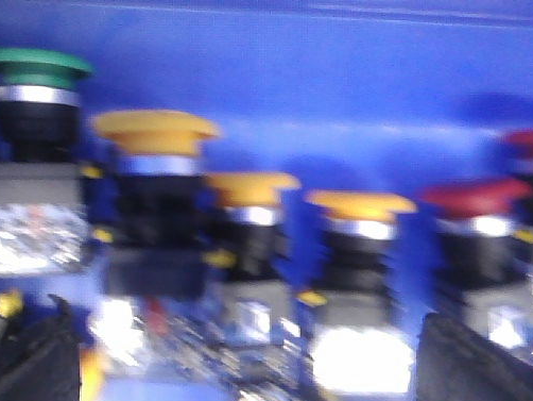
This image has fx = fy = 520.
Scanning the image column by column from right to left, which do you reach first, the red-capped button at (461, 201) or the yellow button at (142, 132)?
the red-capped button

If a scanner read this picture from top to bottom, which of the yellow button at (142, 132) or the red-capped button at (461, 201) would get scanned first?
the yellow button

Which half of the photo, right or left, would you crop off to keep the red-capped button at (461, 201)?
left

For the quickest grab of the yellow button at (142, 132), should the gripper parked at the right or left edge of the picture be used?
left

